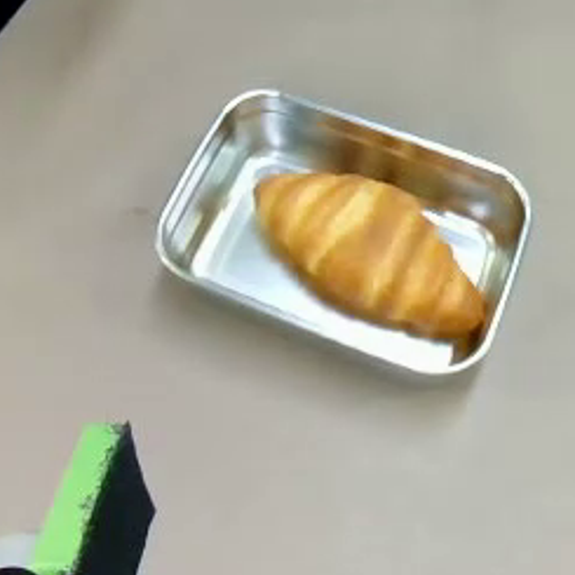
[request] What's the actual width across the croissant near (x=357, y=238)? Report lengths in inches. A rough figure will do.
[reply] approx. 3 in
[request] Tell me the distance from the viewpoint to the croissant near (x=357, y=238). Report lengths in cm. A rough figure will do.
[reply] approx. 46 cm
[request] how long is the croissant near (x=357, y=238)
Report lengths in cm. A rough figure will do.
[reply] approx. 12 cm
